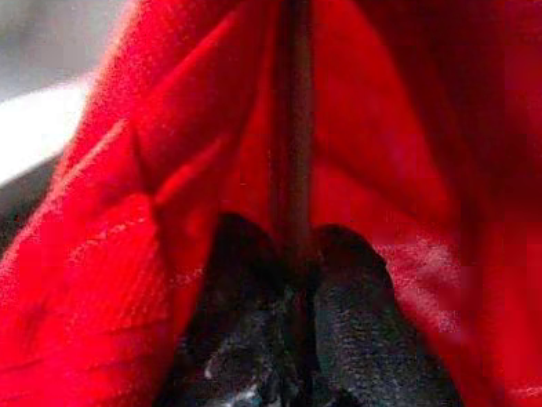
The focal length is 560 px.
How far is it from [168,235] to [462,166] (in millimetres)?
84

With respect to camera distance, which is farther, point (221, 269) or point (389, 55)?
point (389, 55)

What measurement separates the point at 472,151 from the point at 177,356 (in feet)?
0.277

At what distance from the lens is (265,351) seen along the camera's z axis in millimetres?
61

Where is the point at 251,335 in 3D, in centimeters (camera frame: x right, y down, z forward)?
(-0.2, 1.5, 6.3)

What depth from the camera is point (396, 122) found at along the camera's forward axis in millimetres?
123

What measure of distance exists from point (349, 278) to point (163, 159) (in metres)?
0.030

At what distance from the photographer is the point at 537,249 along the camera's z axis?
0.121 meters

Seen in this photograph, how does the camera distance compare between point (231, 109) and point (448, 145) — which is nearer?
point (231, 109)

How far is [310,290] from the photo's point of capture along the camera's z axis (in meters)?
0.077

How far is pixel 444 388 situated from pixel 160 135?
0.139ft

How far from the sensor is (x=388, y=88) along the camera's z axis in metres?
0.119

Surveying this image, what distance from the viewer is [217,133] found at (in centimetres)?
6.5

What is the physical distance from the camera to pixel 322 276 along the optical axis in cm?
7.6

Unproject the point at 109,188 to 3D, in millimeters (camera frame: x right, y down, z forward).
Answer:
(-18, -2, 59)

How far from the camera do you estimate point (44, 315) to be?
0.194 ft

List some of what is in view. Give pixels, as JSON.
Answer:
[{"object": "thin hanger rod", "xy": [291, 76]}]
